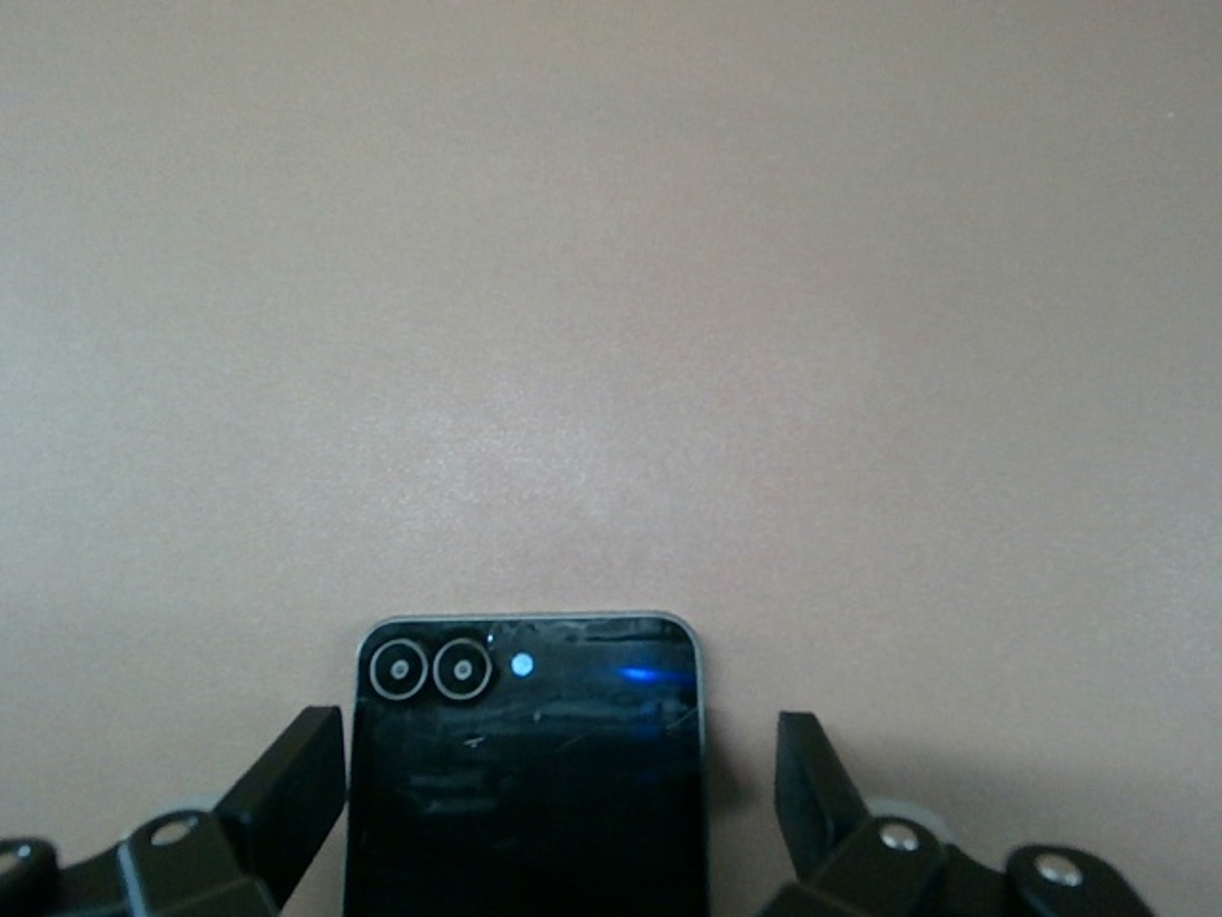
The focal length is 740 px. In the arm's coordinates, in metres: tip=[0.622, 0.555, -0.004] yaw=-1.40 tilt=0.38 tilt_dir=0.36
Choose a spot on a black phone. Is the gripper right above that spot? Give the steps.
Black phone: pixel (527, 749)
Going straight down, the gripper lands at: (567, 730)
Gap right in the image ≈ -0.006 m
Gap up in the image ≈ -0.002 m
Image right, in the arm's axes = (cos(yaw), sin(yaw)) = (cos(-1.40), sin(-1.40)) = (0.170, -0.985)
Image up, in the arm's axes = (-sin(yaw), cos(yaw)) = (0.985, 0.170)
Move = gap right * image right + gap up * image up = -0.006 * (0.170, -0.985) + (-0.002) * (0.985, 0.170) = (-0.003, 0.006) m
Goal = tip + move = (0.622, 0.555) + (-0.003, 0.006) = (0.619, 0.561) m
Length of the move = sqrt((-0.003)^2 + 0.006^2) = 0.007 m
Lined up (within 0.02 m)? 0.007 < 0.02, so yes
